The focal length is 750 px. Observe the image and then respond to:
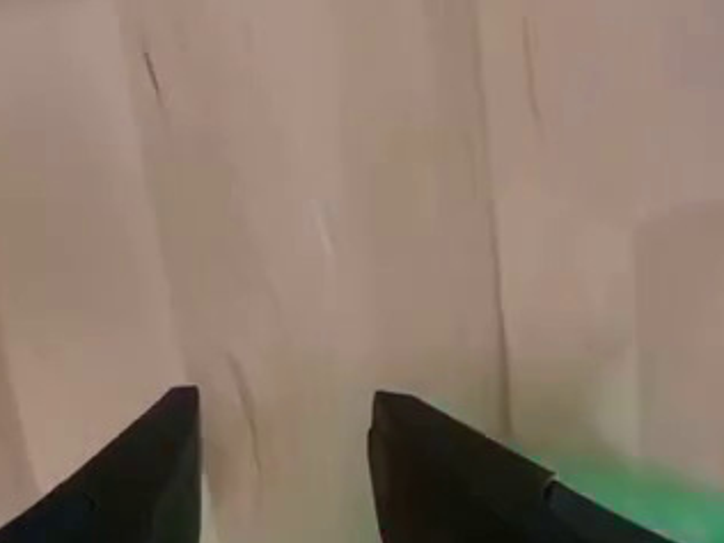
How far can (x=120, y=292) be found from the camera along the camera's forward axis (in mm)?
170

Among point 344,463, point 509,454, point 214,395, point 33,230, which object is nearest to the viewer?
point 509,454

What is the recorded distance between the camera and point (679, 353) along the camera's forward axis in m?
0.25

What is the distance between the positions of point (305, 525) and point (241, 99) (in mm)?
114

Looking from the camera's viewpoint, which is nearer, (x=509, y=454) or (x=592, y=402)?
(x=509, y=454)

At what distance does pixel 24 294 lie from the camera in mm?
160

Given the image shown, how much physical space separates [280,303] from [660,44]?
0.13 metres

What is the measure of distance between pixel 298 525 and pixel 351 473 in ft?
0.07

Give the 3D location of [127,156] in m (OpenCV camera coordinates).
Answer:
(-0.054, -0.026, 0.165)

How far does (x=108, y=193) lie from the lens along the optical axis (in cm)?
16.5

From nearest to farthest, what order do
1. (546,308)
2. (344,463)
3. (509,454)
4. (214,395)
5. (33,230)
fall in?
(509,454) → (33,230) → (214,395) → (344,463) → (546,308)

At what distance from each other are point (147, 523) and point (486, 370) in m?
0.17

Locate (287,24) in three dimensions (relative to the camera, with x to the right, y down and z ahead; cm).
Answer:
(-1.8, -5.8, 17.7)

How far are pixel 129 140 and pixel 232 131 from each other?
2.5 centimetres

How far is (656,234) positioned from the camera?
0.780 ft

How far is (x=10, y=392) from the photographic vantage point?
162mm

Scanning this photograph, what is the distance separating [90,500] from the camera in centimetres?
6.6

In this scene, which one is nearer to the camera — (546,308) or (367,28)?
(367,28)

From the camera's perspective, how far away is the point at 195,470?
0.292 ft

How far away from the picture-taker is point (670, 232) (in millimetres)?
240

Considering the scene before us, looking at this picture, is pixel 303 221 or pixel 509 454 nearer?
pixel 509 454

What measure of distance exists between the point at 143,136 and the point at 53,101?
0.83 inches

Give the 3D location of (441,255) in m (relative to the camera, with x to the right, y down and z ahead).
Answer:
(0.020, -0.004, 0.206)
